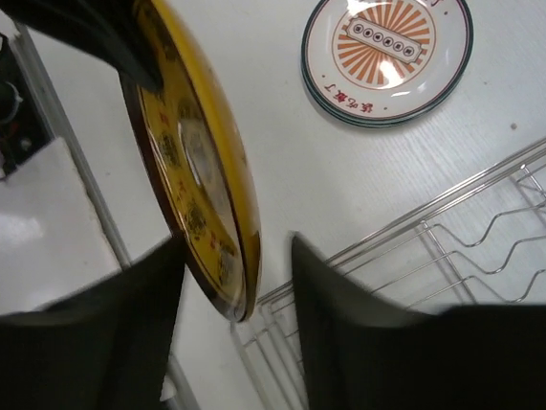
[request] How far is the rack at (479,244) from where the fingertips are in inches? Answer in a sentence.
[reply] The fingertips are 13.7 inches from the rack.
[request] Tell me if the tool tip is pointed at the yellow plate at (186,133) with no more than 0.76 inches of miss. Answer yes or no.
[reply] No
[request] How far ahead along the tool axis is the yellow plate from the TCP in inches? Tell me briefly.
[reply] 2.7 inches.
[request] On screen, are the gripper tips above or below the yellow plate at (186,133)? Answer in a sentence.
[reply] In the camera image, the gripper tips are below the yellow plate at (186,133).
